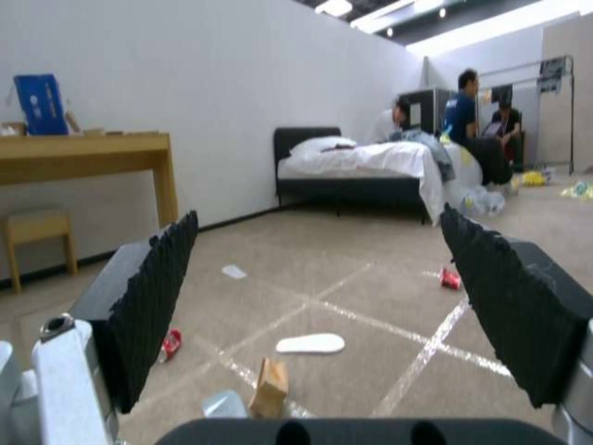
Query: Point (x=338, y=101) closer than point (x=260, y=39)?
Result: nope
Query: Camera distance of point (x=136, y=24)?
Result: 2.68 m
Query: Find the depth of point (x=112, y=110).
Result: 2.57 m
Query: Range to point (x=199, y=326)?
Result: 1.39 m
Query: Does the camera see point (x=317, y=405) from a shorter distance than point (x=433, y=232)?
Result: yep
Query: How far would I have to move to get from point (x=199, y=326) to point (x=338, y=101) in a straight line?
Result: 4.00 m
